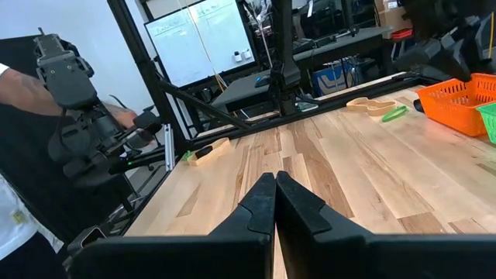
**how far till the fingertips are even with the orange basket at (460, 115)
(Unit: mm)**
Along the tool axis, the orange basket at (460, 115) sits beyond the tool tip by 291 mm.

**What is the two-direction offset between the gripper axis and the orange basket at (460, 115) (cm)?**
Aligning the claw with the orange basket at (460, 115) in the gripper's frame takes 31.9 cm right and 4.6 cm down.

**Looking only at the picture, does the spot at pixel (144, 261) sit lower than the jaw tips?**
Yes.

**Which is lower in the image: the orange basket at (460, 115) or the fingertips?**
The fingertips are lower in the image.

